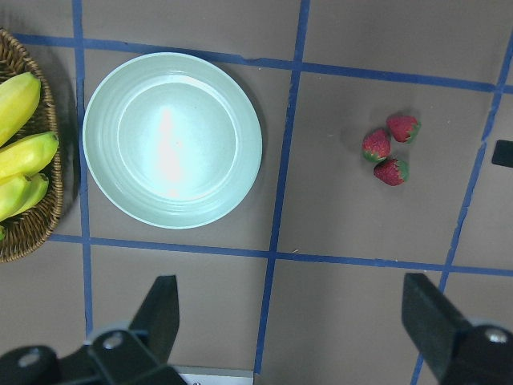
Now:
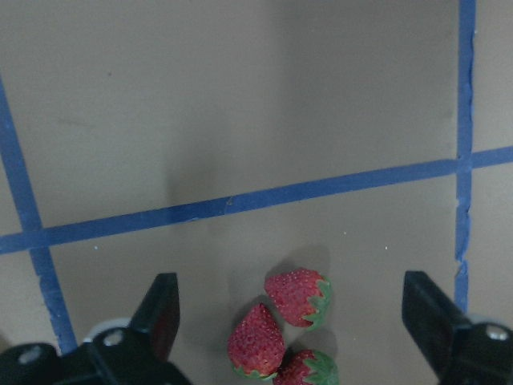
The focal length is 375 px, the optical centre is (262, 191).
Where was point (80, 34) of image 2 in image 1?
out of view
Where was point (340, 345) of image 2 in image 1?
[410, 168]
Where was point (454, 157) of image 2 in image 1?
[495, 84]
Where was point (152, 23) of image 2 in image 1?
out of view
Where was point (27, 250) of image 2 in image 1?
[291, 70]
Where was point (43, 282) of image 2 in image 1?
[292, 88]
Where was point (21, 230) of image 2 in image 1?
[292, 60]
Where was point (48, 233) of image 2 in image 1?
[303, 64]
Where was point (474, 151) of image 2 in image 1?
[506, 83]
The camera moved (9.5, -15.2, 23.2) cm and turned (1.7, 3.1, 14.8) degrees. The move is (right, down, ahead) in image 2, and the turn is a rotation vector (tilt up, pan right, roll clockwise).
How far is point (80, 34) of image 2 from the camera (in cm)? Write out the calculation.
In image 1: out of view, so can't triangulate
Depth ≈ 17.0 cm
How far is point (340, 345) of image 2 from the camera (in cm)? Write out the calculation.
In image 1: (410, 168)
Lens distortion: small
With the camera's turn undone = (410, 168) rotated by (-1.7, -3.1, -14.8) degrees = (378, 146)
Disparity in y = 146 - 345 = -199 px
Pixels from centre = 146 - 191 = -45 px
Depth = (focal length · move down - pixels from centre · move ahead) / disparity = (375 · (-15.2) - (-45) · 23.2) / (-199) = (-5700 - (-1044)) / (-199) = -4656 / (-199) = 23.4 cm
